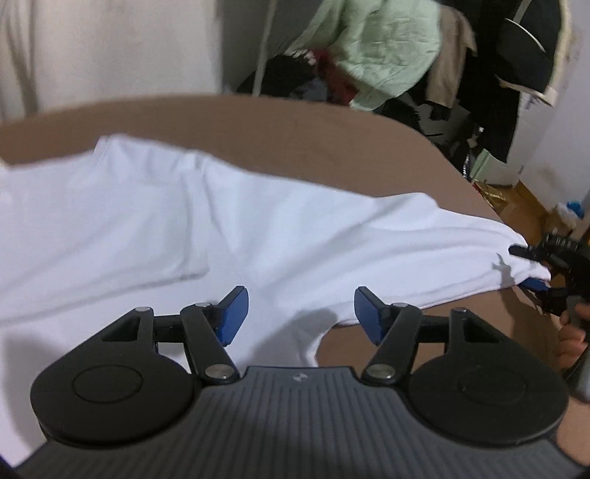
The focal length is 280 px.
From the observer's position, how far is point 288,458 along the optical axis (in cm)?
3.7

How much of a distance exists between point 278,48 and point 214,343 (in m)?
0.776

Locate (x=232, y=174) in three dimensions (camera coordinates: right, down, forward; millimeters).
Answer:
(-63, -62, 261)

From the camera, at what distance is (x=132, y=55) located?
16.45 inches

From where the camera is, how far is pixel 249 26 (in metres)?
0.608

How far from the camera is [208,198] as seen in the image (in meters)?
0.231

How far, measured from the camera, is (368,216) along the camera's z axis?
278mm

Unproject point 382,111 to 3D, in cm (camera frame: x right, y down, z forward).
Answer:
(36.6, -53.8, 104.8)

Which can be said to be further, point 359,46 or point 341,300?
point 359,46

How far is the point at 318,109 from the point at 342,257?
33.7 cm

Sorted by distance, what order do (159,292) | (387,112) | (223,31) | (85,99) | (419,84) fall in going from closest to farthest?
(159,292) → (85,99) → (223,31) → (419,84) → (387,112)

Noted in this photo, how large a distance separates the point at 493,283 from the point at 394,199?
0.519 feet

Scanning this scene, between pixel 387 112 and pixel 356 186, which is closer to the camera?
pixel 356 186

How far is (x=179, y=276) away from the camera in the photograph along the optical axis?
0.582 feet

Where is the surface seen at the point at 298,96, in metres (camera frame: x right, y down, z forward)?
(0.006, -0.421, 0.745)

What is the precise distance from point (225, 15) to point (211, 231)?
27.98 inches

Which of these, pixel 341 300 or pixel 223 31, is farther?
pixel 223 31

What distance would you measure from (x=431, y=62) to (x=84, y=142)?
0.952 meters

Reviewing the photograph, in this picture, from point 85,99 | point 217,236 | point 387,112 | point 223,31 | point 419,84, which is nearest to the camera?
point 217,236

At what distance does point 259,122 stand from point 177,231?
0.766 ft

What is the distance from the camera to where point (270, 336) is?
167 mm

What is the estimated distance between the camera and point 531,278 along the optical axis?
0.261 m

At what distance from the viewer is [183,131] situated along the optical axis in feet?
1.027
